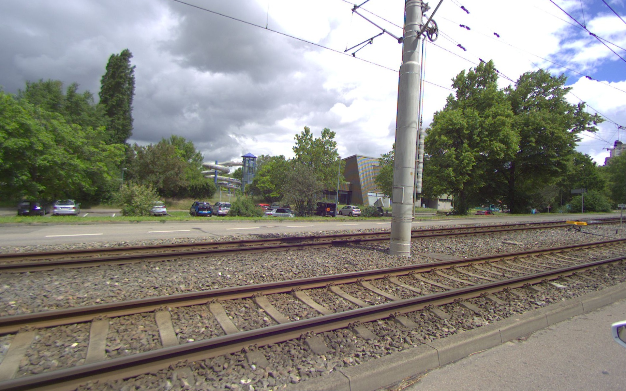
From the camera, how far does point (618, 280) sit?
5.53m

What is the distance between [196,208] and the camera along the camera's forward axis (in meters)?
34.3

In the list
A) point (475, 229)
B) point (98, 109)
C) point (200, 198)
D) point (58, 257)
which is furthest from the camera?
point (200, 198)

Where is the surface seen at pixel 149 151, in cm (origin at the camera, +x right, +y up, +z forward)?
(-1972, 534, 3807)

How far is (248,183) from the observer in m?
51.8

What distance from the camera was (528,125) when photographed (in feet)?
98.9

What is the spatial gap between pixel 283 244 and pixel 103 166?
60.3 ft

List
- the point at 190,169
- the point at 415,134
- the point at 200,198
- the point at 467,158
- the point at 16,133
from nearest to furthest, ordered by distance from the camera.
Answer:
the point at 415,134, the point at 16,133, the point at 467,158, the point at 200,198, the point at 190,169

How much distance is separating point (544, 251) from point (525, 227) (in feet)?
21.3

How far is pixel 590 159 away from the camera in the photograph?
70.1 m

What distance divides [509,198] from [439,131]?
13903 millimetres

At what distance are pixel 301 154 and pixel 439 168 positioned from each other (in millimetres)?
17520

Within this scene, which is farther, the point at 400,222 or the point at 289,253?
the point at 400,222

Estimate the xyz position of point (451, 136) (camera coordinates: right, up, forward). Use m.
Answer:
(11.14, 4.86, 26.38)

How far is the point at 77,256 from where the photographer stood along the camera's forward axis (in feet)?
22.1

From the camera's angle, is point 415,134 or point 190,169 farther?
point 190,169

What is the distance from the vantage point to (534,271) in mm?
6246

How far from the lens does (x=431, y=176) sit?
2684cm

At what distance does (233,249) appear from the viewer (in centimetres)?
739

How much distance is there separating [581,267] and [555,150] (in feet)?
97.0

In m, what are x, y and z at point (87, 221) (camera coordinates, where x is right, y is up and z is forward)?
(-10.47, -1.03, 14.75)

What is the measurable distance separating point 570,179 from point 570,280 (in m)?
81.0
